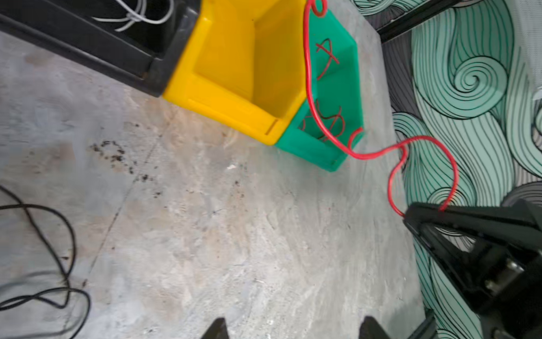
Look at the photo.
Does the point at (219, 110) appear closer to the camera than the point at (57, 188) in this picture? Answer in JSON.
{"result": false}
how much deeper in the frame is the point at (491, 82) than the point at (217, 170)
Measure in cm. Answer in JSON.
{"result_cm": 32}
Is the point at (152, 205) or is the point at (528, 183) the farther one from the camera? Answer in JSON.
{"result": "point at (528, 183)"}
